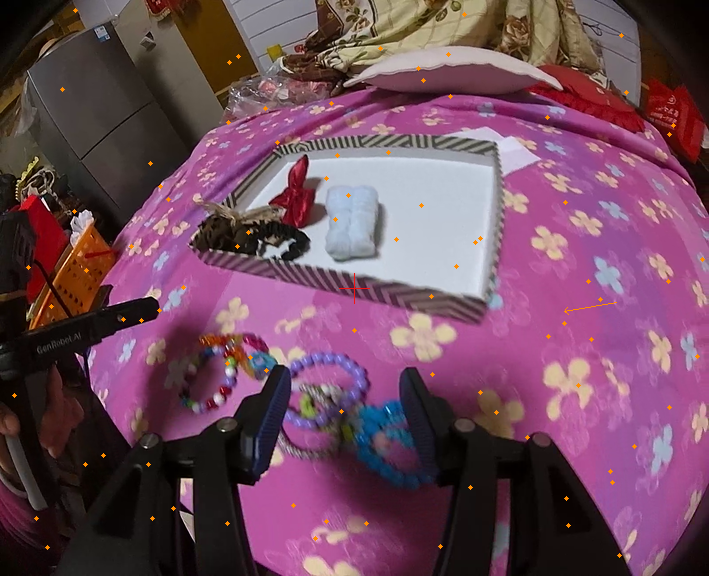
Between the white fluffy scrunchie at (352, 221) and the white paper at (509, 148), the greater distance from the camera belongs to the white paper.
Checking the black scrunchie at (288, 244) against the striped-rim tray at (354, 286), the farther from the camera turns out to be the black scrunchie.
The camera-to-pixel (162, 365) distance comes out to 256 mm.
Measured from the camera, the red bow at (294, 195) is 304 mm away.
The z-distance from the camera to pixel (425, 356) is 184 mm.
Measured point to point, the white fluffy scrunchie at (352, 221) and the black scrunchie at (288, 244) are 92 mm apart.
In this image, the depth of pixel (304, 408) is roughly 181 mm.
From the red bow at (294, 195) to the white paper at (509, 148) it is 304 mm.
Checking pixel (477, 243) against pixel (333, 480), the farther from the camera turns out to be pixel (477, 243).
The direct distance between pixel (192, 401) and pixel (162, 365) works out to 81 mm.
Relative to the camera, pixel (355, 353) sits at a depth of 202 mm.
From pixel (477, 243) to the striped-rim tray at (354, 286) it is 120 mm.
